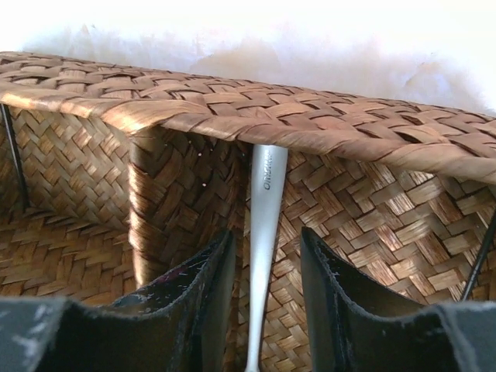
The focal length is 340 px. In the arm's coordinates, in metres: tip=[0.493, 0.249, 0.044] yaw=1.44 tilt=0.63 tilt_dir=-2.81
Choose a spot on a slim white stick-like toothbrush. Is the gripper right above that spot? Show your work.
Slim white stick-like toothbrush: pixel (267, 178)
Spot straight below the gripper: (276, 223)
Offset right in the picture ≈ -0.004 m
Offset up in the picture ≈ 0.023 m
Picture right, in the arm's axes = (cos(yaw), sin(yaw)) = (cos(1.44), sin(1.44)) = (0.130, 0.991)
Picture up, in the arm's axes = (-sin(yaw), cos(yaw)) = (-0.991, 0.130)
Move = offset right × picture right + offset up × picture up = -0.004 × (0.130, 0.991) + 0.023 × (-0.991, 0.130) = (-0.023, -0.001) m
New position = tip + move = (0.493, 0.249) + (-0.023, -0.001) = (0.470, 0.248) m
Length of the move = √((-0.023)² + (-0.001)²) = 0.023 m
Lined up (within 0.02 m)? 0.023 ≥ 0.02, so no
